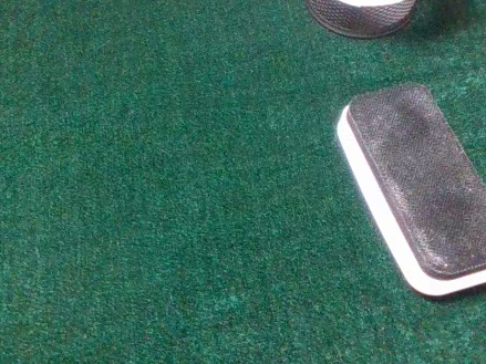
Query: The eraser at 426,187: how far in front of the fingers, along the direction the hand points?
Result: 24.2 centimetres
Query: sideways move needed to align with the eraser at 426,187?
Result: 11.3 centimetres right
